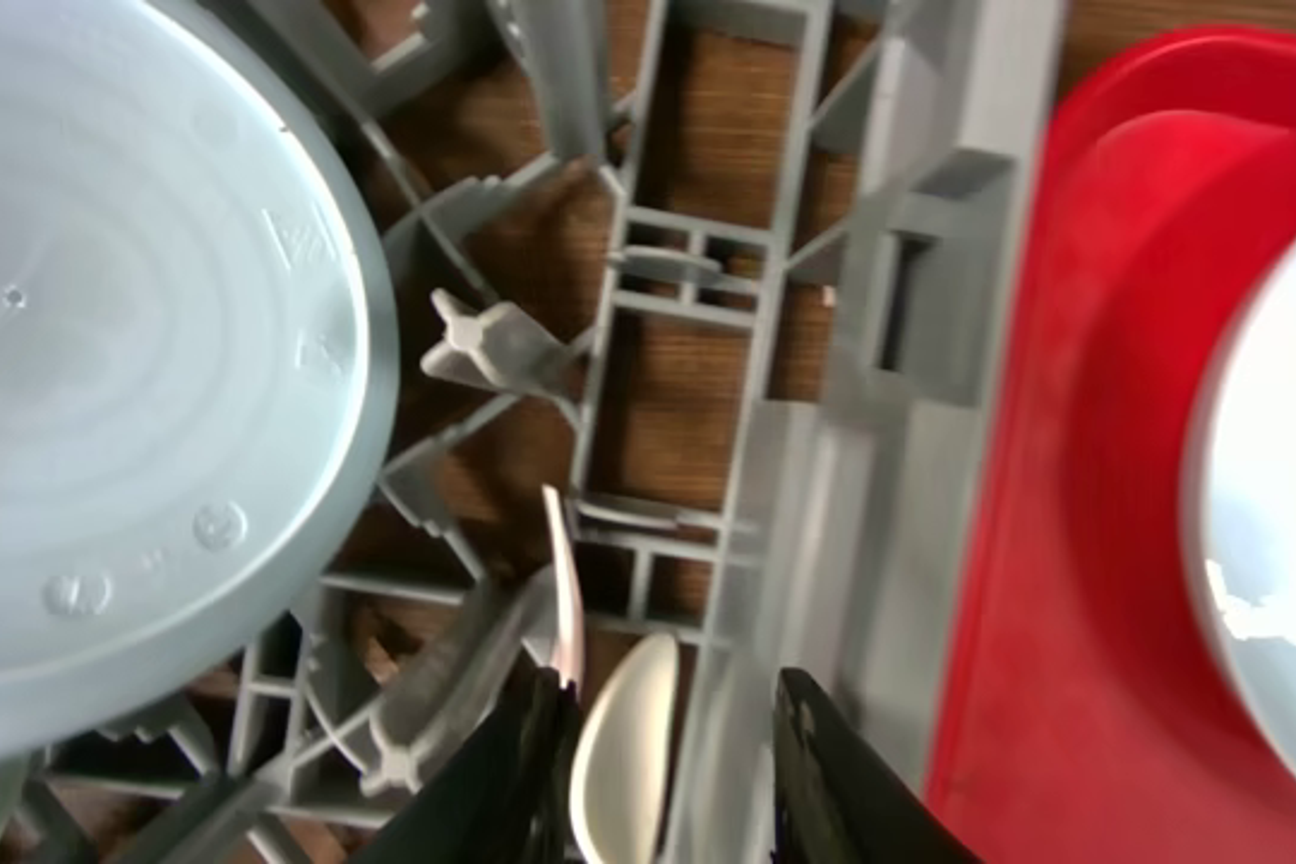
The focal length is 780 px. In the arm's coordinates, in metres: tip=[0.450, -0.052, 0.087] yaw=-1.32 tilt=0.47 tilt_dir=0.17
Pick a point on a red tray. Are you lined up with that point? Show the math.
Red tray: pixel (1102, 764)
Going straight down, the gripper lands at: (655, 587)
Gap right in the picture ≈ 0.114 m
Gap up in the picture ≈ -0.047 m
Picture right, in the arm's axes = (cos(yaw), sin(yaw)) = (cos(-1.32), sin(-1.32)) = (0.248, -0.969)
Picture up, in the arm's axes = (-sin(yaw), cos(yaw)) = (0.969, 0.248)
Move = gap right × picture right + gap up × picture up = 0.114 × (0.248, -0.969) + (-0.047) × (0.969, 0.248) = (-0.017, -0.122) m
New position = tip + move = (0.450, -0.052) + (-0.017, -0.122) = (0.433, -0.174) m
Length of the move = √((-0.017)² + (-0.122)²) = 0.123 m
Lined up (within 0.02 m)? 0.123 ≥ 0.02, so no
